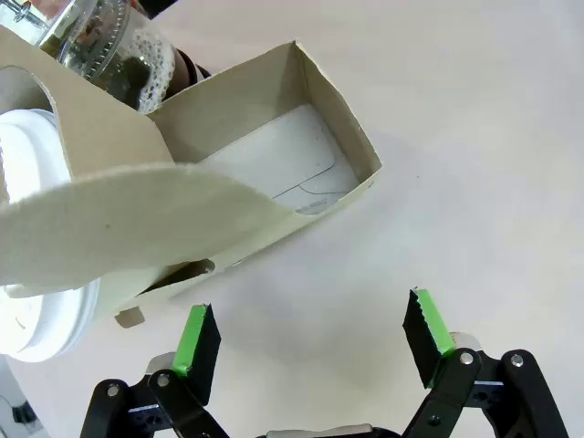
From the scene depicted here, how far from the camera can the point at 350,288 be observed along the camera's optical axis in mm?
234

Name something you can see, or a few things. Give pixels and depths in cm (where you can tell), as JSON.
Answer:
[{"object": "glass jug", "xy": [114, 50]}, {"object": "white lid", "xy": [36, 319]}, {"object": "brown cardboard carrier", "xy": [275, 119], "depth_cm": 24.9}]

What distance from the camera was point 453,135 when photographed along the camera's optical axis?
0.228m

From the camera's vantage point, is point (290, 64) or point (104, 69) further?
point (290, 64)

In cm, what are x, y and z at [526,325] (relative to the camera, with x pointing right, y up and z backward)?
(18.9, -8.1, -21.0)

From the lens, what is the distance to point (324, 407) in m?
0.230

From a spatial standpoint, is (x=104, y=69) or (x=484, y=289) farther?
(x=484, y=289)

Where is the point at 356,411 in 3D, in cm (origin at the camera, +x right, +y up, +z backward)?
(5.0, -14.6, -22.6)

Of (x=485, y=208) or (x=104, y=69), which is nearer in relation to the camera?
(x=104, y=69)

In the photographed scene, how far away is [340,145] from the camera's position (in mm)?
239

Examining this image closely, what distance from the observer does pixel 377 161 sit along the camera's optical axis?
0.190 meters

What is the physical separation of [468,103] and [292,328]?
22.4cm

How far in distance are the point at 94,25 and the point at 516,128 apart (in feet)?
0.993

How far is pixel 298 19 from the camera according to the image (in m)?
0.251

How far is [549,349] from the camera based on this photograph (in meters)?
0.204

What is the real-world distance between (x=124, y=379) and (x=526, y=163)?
15.61 inches

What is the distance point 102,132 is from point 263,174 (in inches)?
5.87

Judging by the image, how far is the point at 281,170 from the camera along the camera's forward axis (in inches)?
9.68
